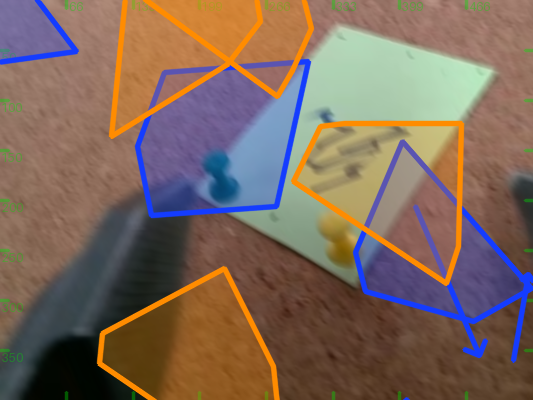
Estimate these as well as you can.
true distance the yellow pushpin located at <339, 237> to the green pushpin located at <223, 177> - 3.5 centimetres
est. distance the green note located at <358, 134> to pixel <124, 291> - 8.0 centimetres
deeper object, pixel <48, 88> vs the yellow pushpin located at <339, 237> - Pixel <48, 88>
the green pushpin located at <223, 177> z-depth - 12.1 centimetres
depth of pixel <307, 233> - 11.5 centimetres
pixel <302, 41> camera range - 15.5 centimetres
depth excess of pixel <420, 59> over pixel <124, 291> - 7.0 centimetres
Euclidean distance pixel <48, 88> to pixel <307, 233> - 10.9 centimetres
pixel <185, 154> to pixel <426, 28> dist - 8.6 centimetres
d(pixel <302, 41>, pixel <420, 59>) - 3.9 centimetres
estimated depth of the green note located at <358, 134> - 12.9 centimetres
